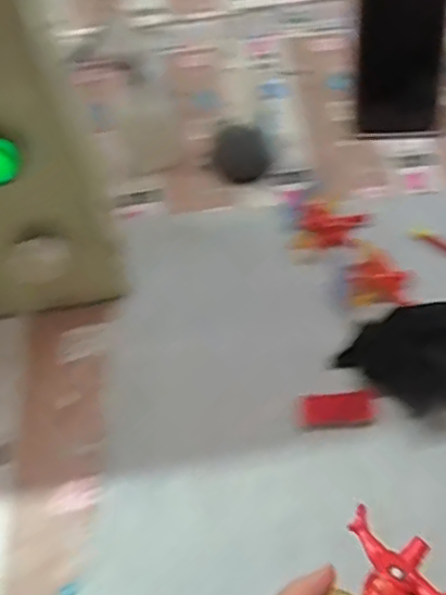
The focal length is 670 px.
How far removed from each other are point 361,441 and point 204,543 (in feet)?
0.33

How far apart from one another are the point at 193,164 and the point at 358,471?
272mm

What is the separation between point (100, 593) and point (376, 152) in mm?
355

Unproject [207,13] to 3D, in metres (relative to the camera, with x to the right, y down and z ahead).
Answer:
(-0.014, -0.270, 0.617)

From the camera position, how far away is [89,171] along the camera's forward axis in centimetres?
37.5

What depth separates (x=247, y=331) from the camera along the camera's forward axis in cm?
43.4

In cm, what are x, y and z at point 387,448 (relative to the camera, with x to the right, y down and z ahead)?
(9.3, 8.5, 37.7)

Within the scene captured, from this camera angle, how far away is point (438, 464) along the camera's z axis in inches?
14.59

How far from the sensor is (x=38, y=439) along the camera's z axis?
0.41 metres

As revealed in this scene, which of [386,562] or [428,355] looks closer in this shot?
[386,562]

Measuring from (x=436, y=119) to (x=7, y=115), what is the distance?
0.34m

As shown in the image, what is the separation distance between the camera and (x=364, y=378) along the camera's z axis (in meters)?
0.40

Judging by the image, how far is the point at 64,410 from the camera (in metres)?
0.42

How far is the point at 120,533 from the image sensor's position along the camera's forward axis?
36.9cm

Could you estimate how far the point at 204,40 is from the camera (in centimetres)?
61.2

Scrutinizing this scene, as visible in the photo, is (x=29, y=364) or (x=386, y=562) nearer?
(x=386, y=562)

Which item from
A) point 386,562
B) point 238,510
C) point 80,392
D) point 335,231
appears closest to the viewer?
point 386,562

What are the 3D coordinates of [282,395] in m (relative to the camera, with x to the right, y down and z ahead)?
(0.036, 0.058, 0.402)

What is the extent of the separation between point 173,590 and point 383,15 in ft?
1.30

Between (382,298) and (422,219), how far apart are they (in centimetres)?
7.7

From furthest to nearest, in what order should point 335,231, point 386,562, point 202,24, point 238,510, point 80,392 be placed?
point 202,24 > point 335,231 > point 80,392 > point 238,510 > point 386,562

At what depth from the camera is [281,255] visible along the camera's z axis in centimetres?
46.3

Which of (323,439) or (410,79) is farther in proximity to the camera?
(410,79)
